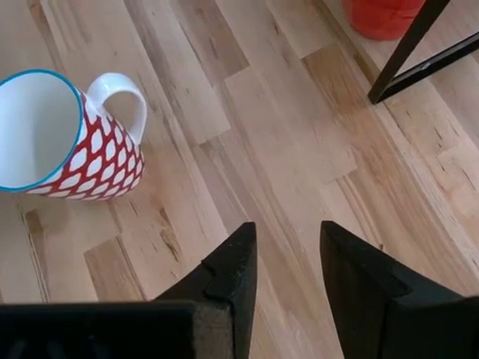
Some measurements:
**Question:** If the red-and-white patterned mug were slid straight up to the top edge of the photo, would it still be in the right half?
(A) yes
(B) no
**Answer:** (B) no

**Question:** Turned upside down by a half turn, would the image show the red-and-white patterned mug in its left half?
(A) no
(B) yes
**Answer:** (A) no

